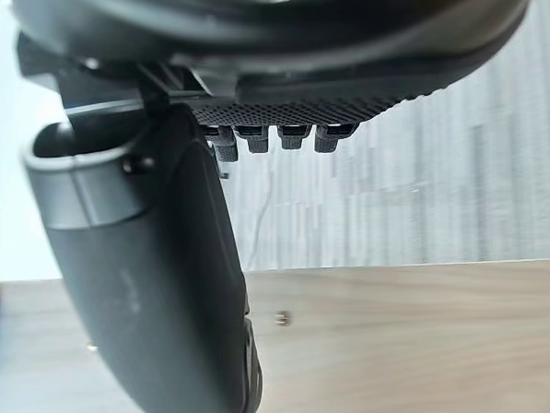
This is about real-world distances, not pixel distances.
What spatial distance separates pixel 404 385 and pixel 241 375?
14.7cm

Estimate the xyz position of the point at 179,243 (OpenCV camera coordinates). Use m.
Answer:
(-0.019, 0.007, 0.055)

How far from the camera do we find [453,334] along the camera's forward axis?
197 mm

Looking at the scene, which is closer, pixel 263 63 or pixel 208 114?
pixel 263 63

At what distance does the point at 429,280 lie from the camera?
20.3 centimetres

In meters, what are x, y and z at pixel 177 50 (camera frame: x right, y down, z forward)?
(-0.016, -0.026, 0.047)

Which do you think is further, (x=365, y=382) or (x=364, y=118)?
(x=365, y=382)

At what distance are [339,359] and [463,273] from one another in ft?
0.43

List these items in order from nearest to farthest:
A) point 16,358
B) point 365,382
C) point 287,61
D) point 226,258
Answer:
point 287,61
point 226,258
point 16,358
point 365,382

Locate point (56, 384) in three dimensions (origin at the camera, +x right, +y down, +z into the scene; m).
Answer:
(-0.097, 0.079, 0.123)

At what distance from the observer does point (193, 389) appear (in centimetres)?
6.5

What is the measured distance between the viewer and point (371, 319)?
0.579 ft

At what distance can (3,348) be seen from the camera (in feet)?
0.39

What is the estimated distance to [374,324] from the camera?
0.578ft

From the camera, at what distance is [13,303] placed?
0.408 feet

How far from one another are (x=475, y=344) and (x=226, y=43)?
0.844ft

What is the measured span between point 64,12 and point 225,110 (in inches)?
1.36

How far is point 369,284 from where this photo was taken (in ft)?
0.60

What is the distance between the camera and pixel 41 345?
0.12m

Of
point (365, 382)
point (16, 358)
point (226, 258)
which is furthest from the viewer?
point (365, 382)

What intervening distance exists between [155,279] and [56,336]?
0.379 ft

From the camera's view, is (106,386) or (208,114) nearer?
(208,114)

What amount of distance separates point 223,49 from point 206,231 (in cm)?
3.6
